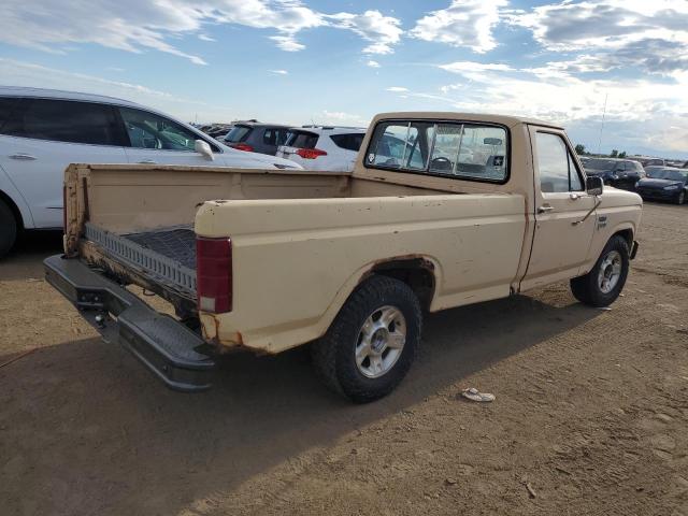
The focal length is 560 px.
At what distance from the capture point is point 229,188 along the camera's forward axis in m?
4.63

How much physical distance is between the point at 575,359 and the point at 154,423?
3.21 m

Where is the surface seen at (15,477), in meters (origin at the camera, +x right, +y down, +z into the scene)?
(-1.57, 1.05, 2.67)

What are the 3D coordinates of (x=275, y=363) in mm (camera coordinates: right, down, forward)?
(-494, 767, 4039)

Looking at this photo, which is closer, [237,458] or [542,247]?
[237,458]

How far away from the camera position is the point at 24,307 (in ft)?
15.7

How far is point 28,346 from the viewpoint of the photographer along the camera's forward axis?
4.05 meters

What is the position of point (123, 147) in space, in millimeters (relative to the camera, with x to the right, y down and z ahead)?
(-2549, -1271, 6434)

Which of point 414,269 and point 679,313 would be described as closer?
point 414,269

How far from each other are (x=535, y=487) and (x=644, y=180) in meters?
22.4

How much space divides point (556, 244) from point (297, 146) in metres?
7.36

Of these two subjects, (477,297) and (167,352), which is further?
(477,297)

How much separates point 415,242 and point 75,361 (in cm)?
249

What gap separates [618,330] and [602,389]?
1491 millimetres

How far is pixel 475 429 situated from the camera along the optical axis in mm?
3338

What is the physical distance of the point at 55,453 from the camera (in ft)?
9.43

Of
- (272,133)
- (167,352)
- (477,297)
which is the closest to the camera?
(167,352)

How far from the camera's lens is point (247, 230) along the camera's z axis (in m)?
2.56

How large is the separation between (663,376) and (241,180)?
368 centimetres

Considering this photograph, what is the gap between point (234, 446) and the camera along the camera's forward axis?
9.98ft

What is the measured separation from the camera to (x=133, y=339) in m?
2.84

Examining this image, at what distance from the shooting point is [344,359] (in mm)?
3211

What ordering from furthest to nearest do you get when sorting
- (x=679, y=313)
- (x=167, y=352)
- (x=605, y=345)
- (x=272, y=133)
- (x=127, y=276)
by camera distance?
(x=272, y=133)
(x=679, y=313)
(x=605, y=345)
(x=127, y=276)
(x=167, y=352)
